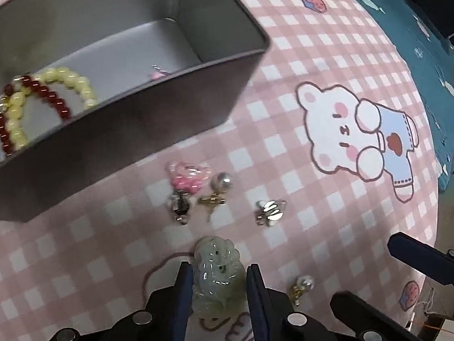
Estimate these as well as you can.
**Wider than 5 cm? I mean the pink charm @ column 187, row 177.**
Nope

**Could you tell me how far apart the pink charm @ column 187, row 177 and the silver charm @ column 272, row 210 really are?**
Roughly 5 cm

